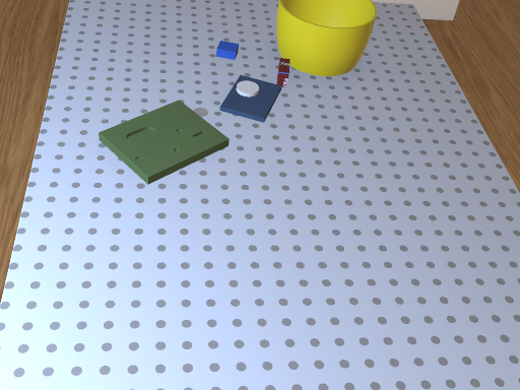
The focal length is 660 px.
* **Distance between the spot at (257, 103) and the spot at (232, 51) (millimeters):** 159
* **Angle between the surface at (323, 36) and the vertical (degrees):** 1
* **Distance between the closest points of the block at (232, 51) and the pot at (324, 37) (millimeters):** 75
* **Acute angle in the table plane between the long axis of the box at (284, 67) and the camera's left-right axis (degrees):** 86
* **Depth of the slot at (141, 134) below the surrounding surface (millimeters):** 6
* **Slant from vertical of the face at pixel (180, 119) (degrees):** 90
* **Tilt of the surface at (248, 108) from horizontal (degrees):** 1
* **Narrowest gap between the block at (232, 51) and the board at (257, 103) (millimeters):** 63
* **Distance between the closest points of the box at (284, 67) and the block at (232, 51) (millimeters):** 86
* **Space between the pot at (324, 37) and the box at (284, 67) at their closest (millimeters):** 12
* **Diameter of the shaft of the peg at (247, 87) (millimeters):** 40
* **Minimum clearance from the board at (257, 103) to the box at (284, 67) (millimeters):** 8
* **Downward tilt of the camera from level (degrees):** 42
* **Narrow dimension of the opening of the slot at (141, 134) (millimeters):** 24
